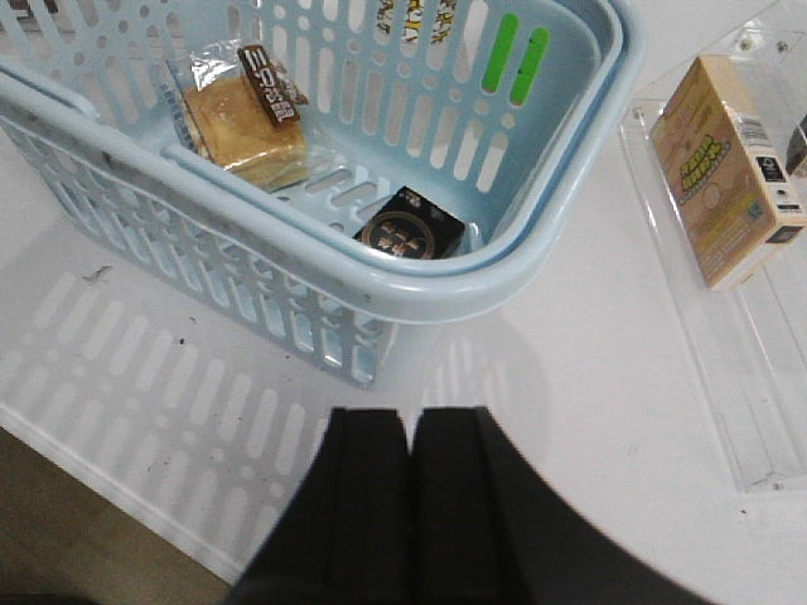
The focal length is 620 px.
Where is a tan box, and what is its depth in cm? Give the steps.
Position in the image: (740, 211)
Opposite edges: (671, 192), (772, 144)
Size in the image = sqrt((772 - 671)^2 + (192 - 144)^2) = 112 px
Real size: about 8.1 cm
Distance from the camera = focal length * real size / size in the image = 620 * 8.1 / 112 = 44.8 cm
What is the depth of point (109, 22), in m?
0.38
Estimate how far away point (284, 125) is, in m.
0.41
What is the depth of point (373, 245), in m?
0.40
